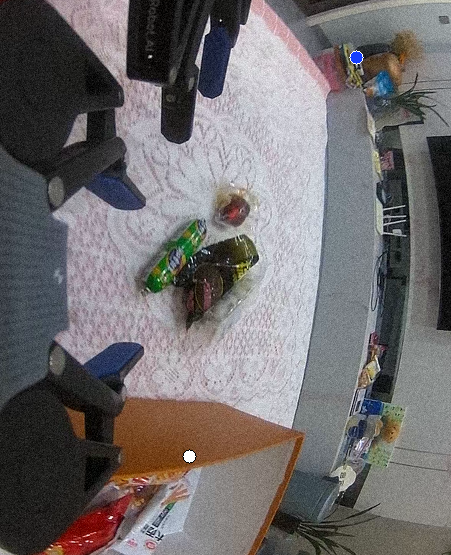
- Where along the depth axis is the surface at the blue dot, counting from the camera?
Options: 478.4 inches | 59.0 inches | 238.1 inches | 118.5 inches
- 59.0 inches
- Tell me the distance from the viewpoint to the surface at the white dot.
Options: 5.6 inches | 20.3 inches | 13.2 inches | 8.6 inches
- 5.6 inches
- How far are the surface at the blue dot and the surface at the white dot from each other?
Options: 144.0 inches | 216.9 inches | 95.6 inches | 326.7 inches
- 95.6 inches
